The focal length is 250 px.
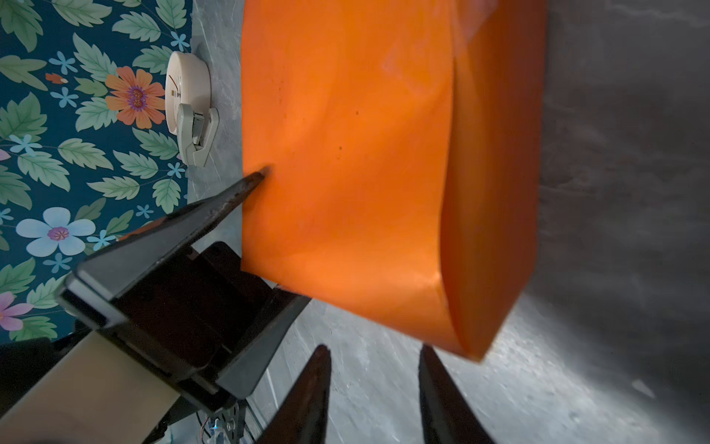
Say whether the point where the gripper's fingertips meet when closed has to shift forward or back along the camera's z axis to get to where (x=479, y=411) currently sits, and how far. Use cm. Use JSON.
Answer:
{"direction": "forward", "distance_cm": 3.6}

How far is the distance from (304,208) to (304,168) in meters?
0.015

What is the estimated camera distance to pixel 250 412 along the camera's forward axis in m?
0.330

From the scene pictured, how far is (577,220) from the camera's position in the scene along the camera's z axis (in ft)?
0.340

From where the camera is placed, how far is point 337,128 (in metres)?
0.085

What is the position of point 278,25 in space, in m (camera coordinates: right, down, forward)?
(-0.039, -0.077, 0.108)

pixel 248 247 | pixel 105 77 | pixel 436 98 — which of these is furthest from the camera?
pixel 105 77

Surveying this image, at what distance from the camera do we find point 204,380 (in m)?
0.132

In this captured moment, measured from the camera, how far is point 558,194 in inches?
4.25

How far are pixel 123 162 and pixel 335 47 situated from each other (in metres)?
0.663

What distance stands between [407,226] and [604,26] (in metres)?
0.117

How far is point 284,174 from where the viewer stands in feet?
0.365

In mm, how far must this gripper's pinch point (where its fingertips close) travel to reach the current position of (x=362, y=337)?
99

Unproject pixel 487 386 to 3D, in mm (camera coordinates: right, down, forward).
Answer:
(62, 82, 128)

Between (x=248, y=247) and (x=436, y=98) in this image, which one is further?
(x=248, y=247)

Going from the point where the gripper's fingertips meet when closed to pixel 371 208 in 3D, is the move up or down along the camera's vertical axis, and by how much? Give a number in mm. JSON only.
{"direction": "up", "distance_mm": 53}

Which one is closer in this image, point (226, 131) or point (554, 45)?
point (554, 45)

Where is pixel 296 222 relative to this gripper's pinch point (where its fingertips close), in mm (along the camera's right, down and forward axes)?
(-29, -48, 5)

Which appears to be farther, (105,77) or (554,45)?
(105,77)

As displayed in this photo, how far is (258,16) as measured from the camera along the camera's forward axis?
0.119m

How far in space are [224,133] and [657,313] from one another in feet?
1.489

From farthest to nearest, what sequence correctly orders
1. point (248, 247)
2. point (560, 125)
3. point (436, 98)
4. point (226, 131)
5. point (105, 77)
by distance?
point (105, 77)
point (226, 131)
point (248, 247)
point (560, 125)
point (436, 98)

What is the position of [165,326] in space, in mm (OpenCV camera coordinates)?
(-100, 51, 124)

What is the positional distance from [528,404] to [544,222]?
8.0cm

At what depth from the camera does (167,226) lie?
115 millimetres

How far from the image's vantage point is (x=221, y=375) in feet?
0.416

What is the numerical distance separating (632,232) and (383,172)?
3.93 inches
